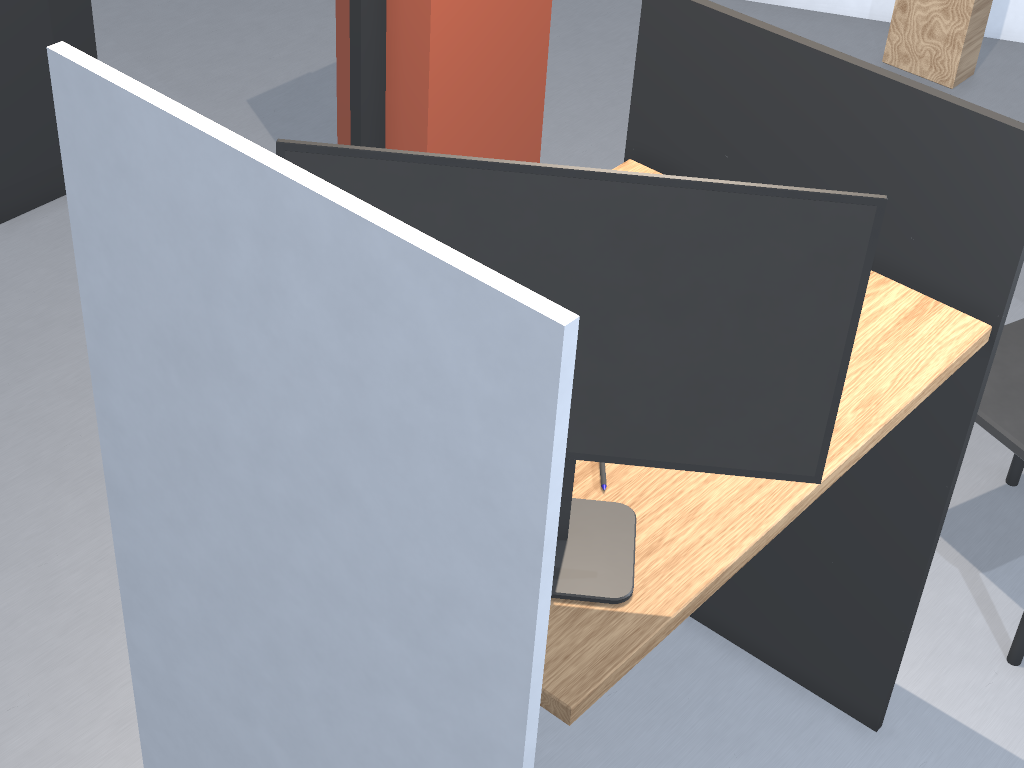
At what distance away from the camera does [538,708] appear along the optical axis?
5.394ft

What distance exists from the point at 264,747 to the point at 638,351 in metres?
0.763

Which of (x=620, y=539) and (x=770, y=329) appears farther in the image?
(x=620, y=539)

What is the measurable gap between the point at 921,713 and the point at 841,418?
3.346 feet

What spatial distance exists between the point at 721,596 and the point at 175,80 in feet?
8.304

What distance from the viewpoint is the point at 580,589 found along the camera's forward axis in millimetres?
1872

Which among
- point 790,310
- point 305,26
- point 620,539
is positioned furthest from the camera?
point 305,26

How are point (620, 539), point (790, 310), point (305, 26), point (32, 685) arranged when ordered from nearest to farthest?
point (790, 310), point (620, 539), point (32, 685), point (305, 26)

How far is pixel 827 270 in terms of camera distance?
5.431ft

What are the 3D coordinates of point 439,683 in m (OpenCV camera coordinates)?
(-0.078, 0.321, 1.716)

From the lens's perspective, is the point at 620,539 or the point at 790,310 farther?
the point at 620,539

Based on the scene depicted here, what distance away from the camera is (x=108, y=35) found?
4.907 metres

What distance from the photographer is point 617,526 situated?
6.431ft

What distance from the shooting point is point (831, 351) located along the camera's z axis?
1.718 m

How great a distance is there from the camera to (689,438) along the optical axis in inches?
71.21

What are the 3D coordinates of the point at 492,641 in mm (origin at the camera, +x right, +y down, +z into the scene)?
(-20, 259, 1611)

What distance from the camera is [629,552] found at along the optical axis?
1926mm

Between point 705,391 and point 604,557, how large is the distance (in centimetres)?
27.0

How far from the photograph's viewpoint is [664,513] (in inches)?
78.68

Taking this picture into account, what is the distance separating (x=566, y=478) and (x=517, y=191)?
1.303 ft

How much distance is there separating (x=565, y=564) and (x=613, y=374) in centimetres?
27.0

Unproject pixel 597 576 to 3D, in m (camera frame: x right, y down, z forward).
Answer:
(0.101, 0.227, 1.891)
